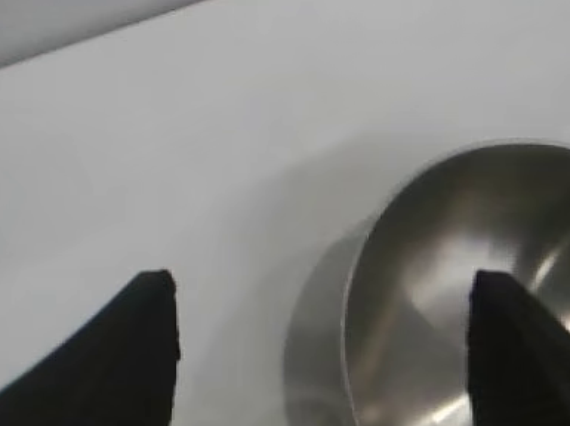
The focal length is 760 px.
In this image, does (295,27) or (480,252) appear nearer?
(480,252)

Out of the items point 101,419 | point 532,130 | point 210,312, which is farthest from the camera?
point 532,130

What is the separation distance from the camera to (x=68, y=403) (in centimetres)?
8.5

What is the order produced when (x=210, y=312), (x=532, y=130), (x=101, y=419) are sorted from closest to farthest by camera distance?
(x=101, y=419) → (x=210, y=312) → (x=532, y=130)

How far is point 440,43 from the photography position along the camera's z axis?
0.53 m

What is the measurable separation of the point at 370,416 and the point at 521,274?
0.12 m

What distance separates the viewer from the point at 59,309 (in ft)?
1.32

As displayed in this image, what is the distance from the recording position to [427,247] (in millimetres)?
422

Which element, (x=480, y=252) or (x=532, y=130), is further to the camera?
(x=532, y=130)

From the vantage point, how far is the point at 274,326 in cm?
42.1

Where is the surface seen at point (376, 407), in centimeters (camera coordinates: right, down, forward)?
(4.7, 10.0, 40.1)

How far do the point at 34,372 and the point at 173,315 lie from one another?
1.25 inches

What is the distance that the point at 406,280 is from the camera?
427 millimetres

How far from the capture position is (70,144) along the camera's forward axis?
0.44 meters

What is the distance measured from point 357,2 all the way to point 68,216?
251 millimetres

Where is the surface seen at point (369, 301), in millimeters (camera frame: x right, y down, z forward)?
(45, 47, 413)

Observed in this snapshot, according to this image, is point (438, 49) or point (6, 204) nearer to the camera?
point (6, 204)

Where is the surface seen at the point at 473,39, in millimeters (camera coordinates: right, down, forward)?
(135, -125, 537)

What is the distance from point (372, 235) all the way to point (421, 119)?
5.94 inches

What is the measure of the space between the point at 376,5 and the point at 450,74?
7.4 cm

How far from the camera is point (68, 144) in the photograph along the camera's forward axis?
44.4 cm

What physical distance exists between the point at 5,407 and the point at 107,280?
337 mm

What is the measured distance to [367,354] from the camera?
0.41 m
